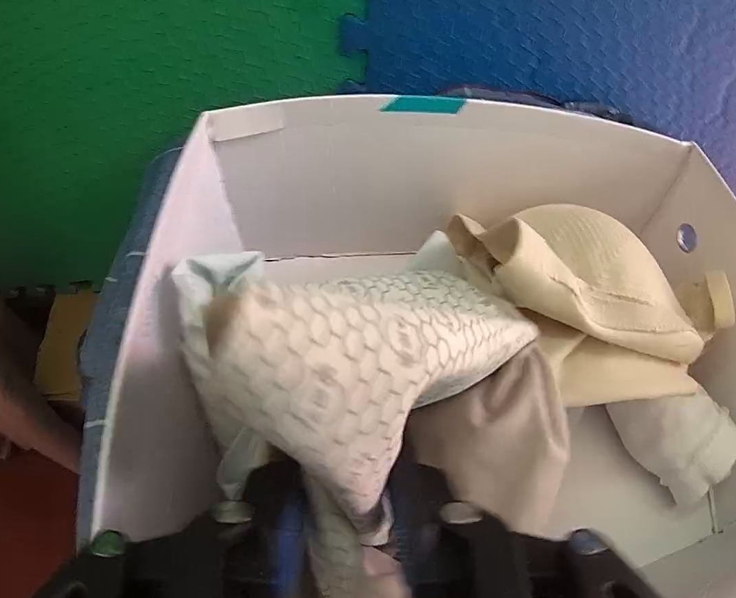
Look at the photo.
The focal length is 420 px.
[request] whats closer to the camera pixel <356, 331> or pixel <635, 25>
[reply] pixel <356, 331>
[request] What's the camera depth reading for pixel <371, 419>? (in centimeters)
[reply] 8.0 cm
[request] Has pixel <156, 93> got more than 20 cm of space between it and the camera? Write 1 for yes and 0 for no.
[reply] 1
[request] Please give distance of pixel <444, 581> from pixel <156, 93>. (in centimeters)
[reply] 45.3 cm
[request] What's the distance to pixel <685, 338> from the camera position? (in centimeters)
[reply] 14.3 cm
